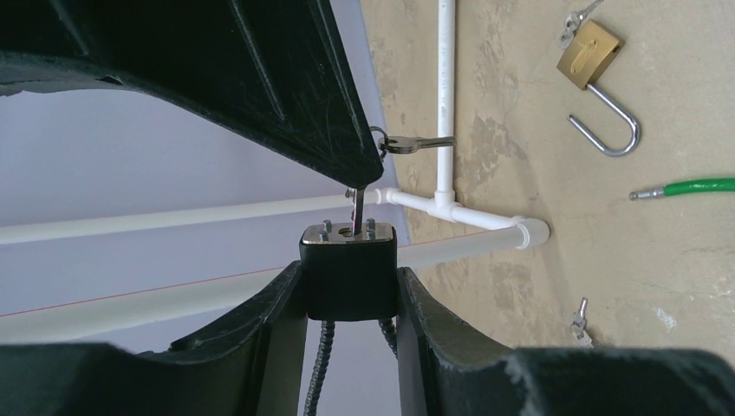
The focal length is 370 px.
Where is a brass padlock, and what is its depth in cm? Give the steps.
Pixel: (593, 49)
Edge pixels: (572, 42), (606, 68)
Size in pixels = sqrt((606 - 572)^2 + (68 - 42)^2) = 43 px
Actual size ≈ 4.6 cm
Depth = focal length * actual size / size in pixels = 370 * 4.6 / 43 = 39.6 cm
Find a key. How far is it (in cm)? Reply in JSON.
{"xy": [401, 145], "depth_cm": 13.9}
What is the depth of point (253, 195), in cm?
70.0
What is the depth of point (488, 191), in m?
0.56
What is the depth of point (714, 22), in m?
0.31
